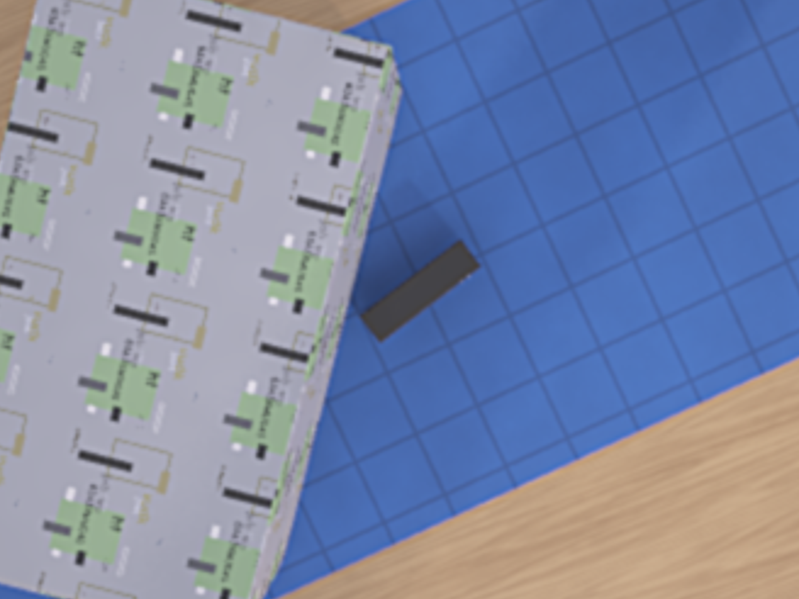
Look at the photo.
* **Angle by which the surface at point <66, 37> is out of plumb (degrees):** 90
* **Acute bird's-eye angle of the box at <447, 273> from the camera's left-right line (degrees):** 37
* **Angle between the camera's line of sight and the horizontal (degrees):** 86
